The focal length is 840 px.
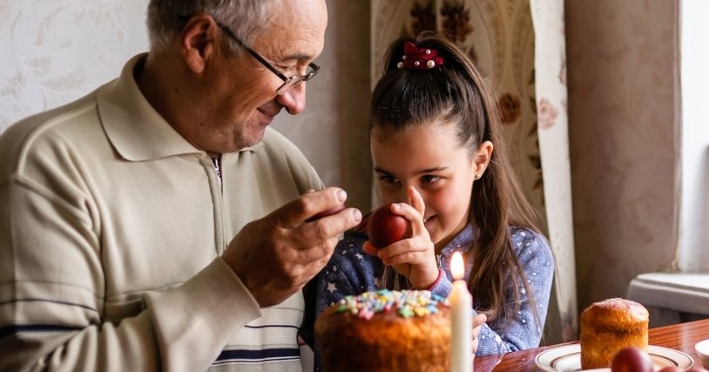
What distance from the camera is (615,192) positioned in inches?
89.2

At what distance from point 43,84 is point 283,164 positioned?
0.69m

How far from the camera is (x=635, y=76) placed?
7.16ft

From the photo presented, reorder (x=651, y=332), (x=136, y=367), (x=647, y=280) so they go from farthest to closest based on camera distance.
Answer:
(x=647, y=280) → (x=651, y=332) → (x=136, y=367)

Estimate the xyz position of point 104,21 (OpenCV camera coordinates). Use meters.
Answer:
(-0.62, -0.41, 2.09)

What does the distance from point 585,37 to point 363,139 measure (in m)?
0.76

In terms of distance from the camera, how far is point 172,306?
4.10ft

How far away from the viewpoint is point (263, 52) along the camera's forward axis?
58.6 inches

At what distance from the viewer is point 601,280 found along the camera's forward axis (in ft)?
7.62

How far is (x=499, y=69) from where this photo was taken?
90.2 inches

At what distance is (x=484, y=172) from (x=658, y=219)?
19.3 inches

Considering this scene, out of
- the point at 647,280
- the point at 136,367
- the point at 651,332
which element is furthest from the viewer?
the point at 647,280

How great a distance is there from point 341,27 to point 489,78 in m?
0.54

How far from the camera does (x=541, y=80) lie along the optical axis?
219 centimetres

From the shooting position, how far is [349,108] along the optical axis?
263cm

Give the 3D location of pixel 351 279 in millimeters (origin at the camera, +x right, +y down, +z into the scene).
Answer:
(-7, 207, 1861)

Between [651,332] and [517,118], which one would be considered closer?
[651,332]

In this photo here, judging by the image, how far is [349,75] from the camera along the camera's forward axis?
263 cm

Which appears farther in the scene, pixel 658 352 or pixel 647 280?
pixel 647 280

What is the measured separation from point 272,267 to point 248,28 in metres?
0.47

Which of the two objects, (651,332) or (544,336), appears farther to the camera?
(544,336)

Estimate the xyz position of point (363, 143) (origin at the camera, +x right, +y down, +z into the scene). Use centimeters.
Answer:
(3, -14, 268)

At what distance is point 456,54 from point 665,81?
21.6 inches
